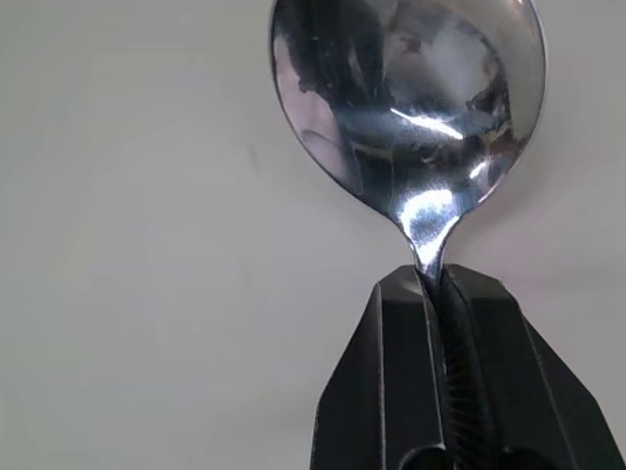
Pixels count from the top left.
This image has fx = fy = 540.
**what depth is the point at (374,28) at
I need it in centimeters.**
9.5 cm

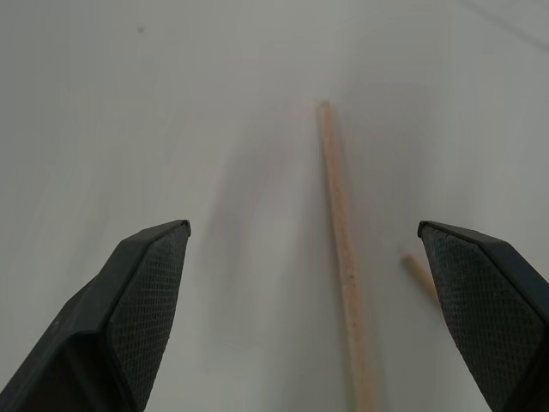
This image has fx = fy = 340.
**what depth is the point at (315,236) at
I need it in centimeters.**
14.8 cm

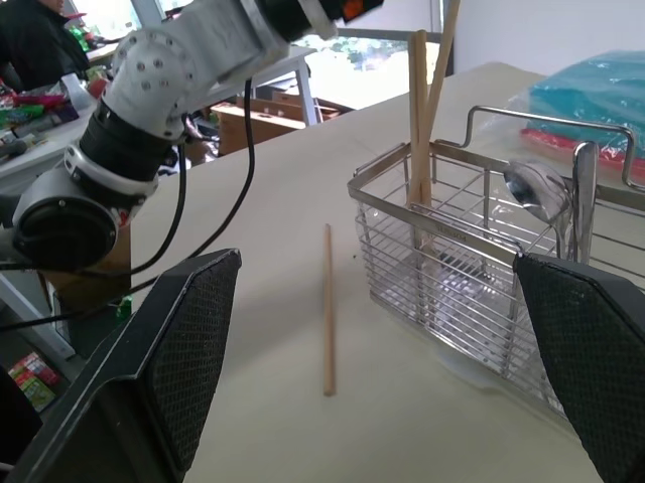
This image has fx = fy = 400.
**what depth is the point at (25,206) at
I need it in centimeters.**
25.9 cm

